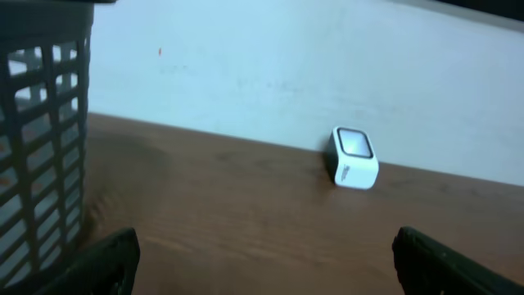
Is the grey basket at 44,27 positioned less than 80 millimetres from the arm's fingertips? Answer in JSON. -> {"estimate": false}
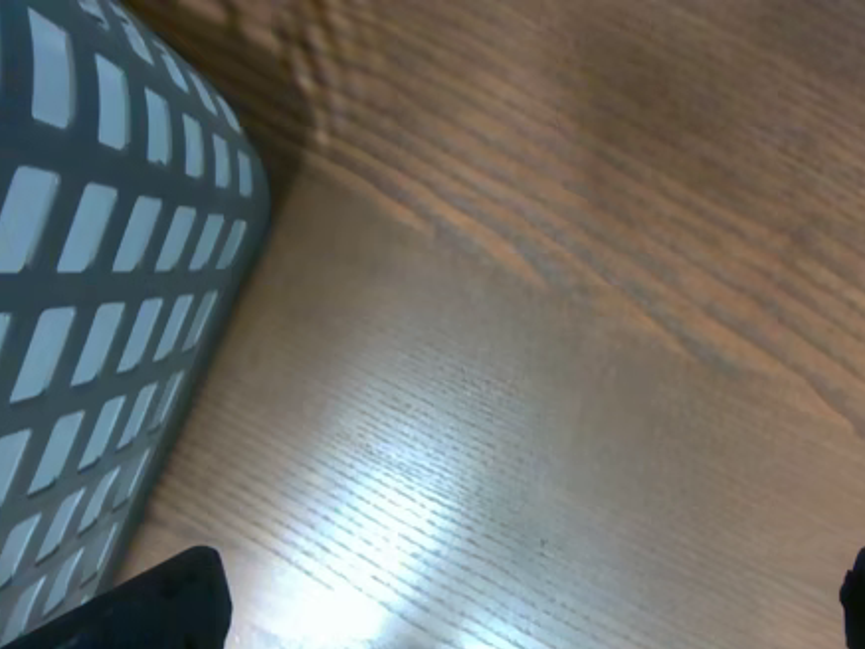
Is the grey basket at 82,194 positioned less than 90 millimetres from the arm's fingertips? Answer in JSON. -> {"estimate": false}
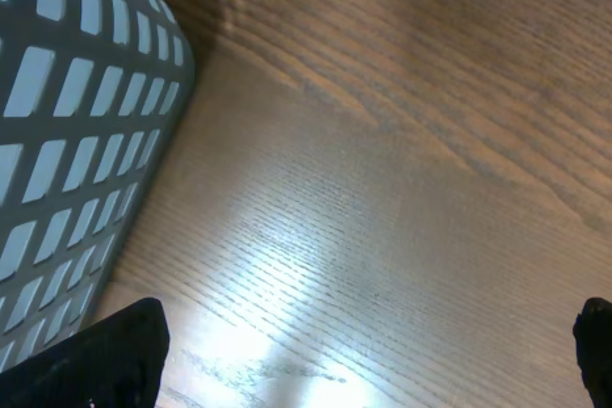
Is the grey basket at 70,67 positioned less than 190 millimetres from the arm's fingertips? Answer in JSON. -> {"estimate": true}
